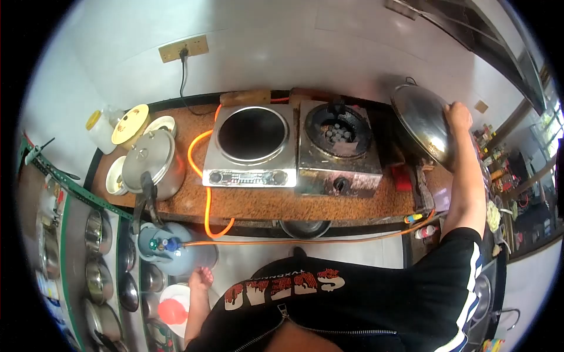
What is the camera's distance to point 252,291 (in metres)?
0.26

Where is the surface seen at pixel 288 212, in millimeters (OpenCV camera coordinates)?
(-16, 120, 634)

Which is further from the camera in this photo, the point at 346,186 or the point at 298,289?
the point at 346,186

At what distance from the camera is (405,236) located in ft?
4.37

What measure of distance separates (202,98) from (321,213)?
0.81 m

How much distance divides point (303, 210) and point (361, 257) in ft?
3.25

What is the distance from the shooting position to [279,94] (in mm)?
1601

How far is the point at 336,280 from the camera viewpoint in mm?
259

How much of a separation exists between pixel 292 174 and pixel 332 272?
38.1cm

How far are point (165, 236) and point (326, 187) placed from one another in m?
0.85

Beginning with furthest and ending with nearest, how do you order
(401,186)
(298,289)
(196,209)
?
1. (401,186)
2. (196,209)
3. (298,289)

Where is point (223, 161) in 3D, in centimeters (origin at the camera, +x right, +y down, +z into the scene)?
(-24.5, -5.7, 60.4)

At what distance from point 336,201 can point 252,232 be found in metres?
0.82

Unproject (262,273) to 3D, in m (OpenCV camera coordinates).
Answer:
(-0.092, 0.284, 0.482)

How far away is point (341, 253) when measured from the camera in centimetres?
130.7

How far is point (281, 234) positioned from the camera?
127.3 cm

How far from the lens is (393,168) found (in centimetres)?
75.9

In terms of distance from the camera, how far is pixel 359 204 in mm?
666

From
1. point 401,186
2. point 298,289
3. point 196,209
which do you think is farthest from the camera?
point 401,186

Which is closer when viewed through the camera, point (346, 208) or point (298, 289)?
point (298, 289)

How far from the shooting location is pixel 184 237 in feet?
2.56

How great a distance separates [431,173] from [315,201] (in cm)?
67.9

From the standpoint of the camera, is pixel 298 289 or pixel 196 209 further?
pixel 196 209
